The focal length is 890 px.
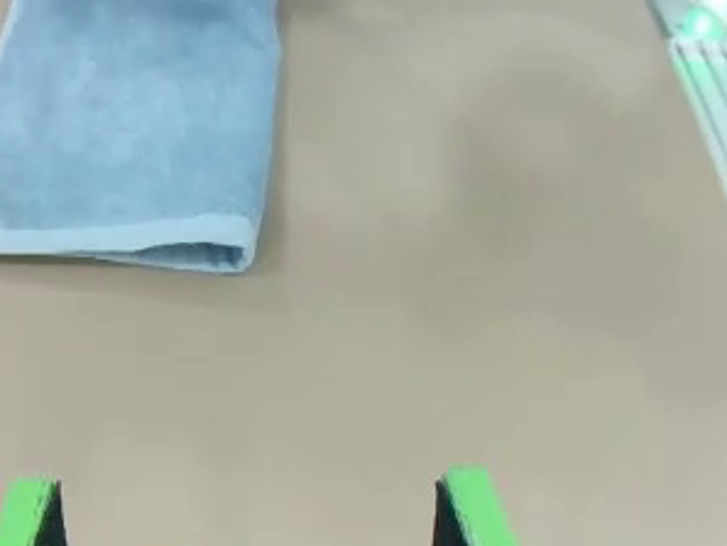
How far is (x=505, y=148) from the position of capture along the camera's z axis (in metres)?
0.54

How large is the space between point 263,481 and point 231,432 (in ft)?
0.09

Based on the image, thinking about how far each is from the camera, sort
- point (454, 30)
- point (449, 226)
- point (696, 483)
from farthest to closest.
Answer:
point (454, 30)
point (449, 226)
point (696, 483)

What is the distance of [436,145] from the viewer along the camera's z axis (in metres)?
0.53

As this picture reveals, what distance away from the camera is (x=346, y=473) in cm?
41.0

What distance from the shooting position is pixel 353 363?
1.449 feet

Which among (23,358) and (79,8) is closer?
(23,358)

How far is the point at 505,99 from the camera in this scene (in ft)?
1.84

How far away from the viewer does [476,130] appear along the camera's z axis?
542 mm

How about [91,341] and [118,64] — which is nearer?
[91,341]

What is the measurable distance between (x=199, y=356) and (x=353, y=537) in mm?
116

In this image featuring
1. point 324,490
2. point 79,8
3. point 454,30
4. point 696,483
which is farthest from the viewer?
point 454,30

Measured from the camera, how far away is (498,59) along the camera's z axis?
58.0 centimetres

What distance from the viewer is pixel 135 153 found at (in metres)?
0.49

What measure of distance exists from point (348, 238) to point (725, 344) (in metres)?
0.23

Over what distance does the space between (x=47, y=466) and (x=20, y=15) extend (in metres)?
0.31

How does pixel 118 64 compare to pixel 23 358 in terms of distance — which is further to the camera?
pixel 118 64

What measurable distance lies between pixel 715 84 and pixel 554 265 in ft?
1.46

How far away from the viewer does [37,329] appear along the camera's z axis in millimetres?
421

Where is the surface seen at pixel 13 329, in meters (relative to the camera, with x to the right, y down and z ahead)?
(-0.174, 0.028, 0.419)

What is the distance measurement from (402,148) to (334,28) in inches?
4.25

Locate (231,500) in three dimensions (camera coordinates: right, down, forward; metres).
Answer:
(-0.059, 0.104, 0.393)

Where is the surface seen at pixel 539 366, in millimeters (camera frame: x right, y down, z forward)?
(93, 48, 460)
